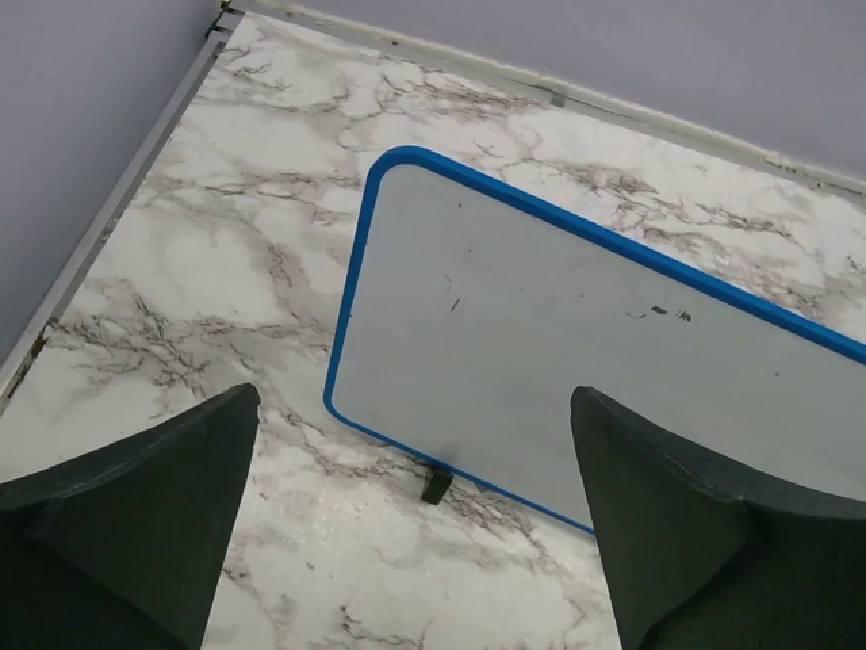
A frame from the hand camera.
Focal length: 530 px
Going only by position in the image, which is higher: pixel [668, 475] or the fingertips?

In the image, the fingertips appear higher than pixel [668, 475].

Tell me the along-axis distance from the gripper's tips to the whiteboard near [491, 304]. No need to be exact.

The whiteboard near [491, 304]: 3 inches.

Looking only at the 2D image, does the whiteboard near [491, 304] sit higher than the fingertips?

Yes.

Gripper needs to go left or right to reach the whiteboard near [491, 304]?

Looks like right.

